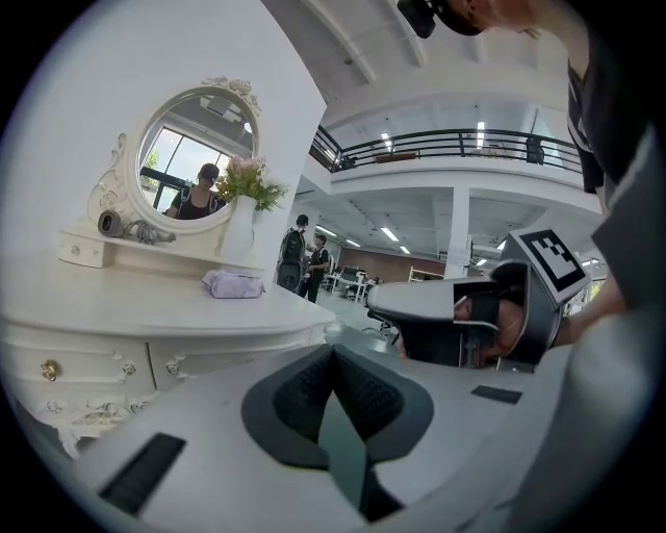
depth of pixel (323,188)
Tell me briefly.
The camera is 3.005 meters from pixel (323,188).
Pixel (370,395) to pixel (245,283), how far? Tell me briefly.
Best guess: 0.440 meters.
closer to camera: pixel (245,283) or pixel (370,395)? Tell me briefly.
Pixel (370,395) is closer.
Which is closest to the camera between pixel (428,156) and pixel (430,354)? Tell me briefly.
pixel (430,354)
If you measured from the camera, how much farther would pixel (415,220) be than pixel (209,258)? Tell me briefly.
About 3.097 meters.
